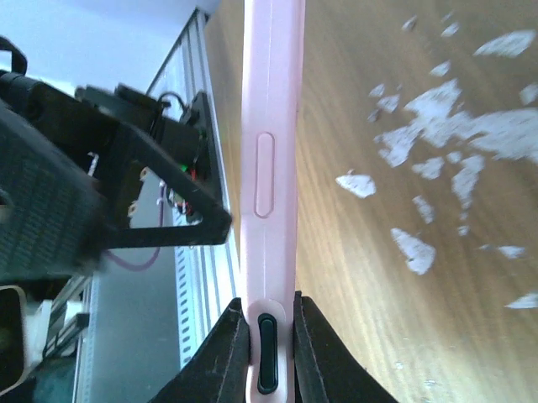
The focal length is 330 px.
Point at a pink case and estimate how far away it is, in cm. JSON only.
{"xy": [273, 21], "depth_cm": 6.8}
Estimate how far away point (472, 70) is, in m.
0.199
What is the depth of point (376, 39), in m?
0.263
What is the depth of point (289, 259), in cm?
7.2
